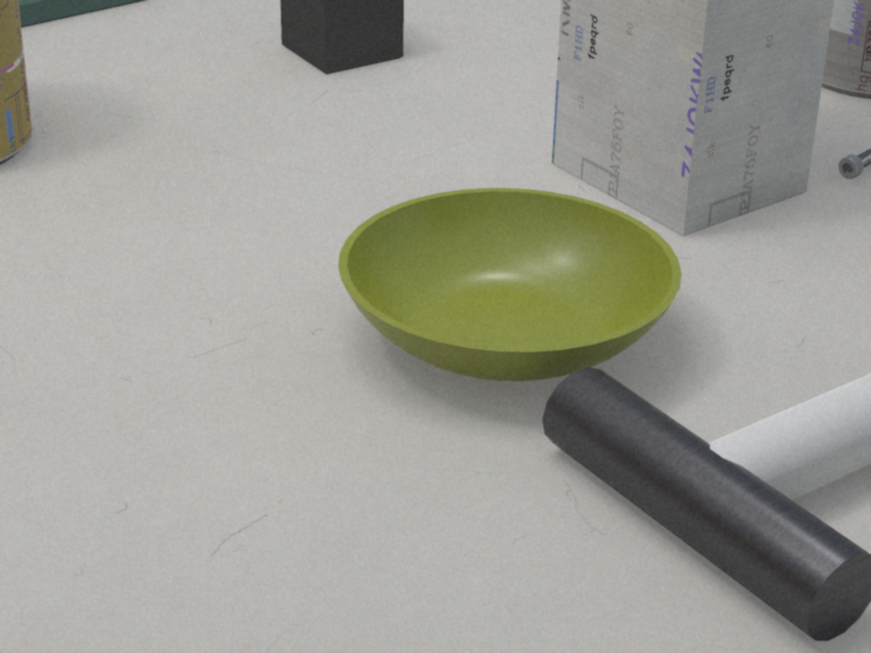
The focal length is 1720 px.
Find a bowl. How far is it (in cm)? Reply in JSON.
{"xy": [509, 281], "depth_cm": 61.2}
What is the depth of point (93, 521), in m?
0.495
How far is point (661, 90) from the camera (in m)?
0.639
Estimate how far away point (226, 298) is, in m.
0.608
